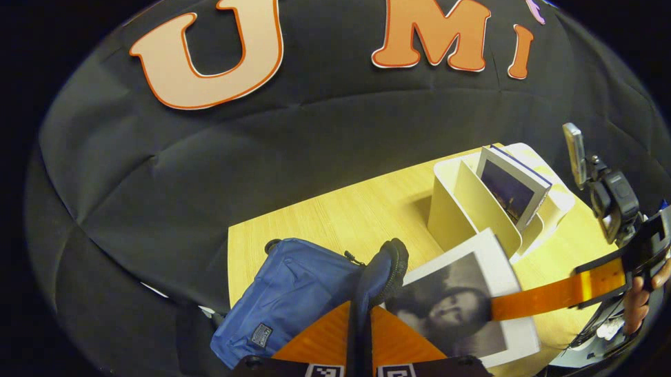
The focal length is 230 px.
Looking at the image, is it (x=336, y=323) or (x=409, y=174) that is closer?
(x=336, y=323)

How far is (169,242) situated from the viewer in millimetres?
487

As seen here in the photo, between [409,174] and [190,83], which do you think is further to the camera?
[409,174]

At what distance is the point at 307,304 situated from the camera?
12.79 inches

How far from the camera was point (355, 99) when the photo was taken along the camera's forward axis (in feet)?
1.519

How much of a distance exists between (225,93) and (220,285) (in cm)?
65.2

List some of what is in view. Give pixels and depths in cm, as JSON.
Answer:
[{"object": "black cloth wall", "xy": [201, 169], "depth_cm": 46.4}]

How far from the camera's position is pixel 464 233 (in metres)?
0.360

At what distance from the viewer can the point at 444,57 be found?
41.1 centimetres

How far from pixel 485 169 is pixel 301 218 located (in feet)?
1.623

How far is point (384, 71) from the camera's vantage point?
42.0 cm

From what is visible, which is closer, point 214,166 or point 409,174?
point 214,166

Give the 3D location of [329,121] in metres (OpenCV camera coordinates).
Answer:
(-0.016, -0.177, 0.491)

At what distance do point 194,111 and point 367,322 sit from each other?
0.493 metres

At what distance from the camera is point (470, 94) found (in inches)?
20.50

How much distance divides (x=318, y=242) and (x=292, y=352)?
47.3cm

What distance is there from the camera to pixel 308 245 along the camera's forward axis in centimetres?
40.4

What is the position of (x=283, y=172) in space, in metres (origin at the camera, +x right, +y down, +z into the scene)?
(-0.136, -0.049, 0.562)
